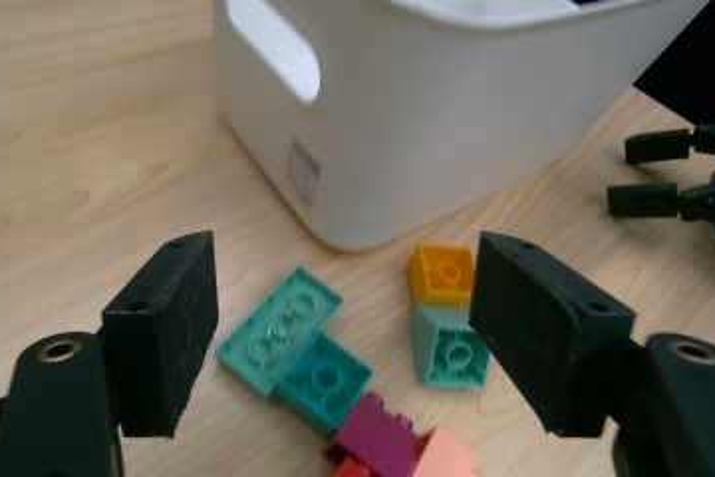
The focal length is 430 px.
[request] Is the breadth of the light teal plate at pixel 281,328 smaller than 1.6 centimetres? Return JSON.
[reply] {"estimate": false}
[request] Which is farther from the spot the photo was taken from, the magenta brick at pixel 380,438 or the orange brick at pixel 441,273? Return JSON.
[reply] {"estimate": "orange brick"}
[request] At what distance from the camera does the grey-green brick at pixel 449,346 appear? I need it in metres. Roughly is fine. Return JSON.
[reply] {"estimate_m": 0.21}
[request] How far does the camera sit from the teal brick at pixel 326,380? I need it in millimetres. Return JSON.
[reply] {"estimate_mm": 195}
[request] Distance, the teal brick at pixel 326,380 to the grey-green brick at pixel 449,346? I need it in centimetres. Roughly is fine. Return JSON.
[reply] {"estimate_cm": 6}
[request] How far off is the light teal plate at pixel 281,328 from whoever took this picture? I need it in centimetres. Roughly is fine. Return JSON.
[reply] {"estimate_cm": 21}
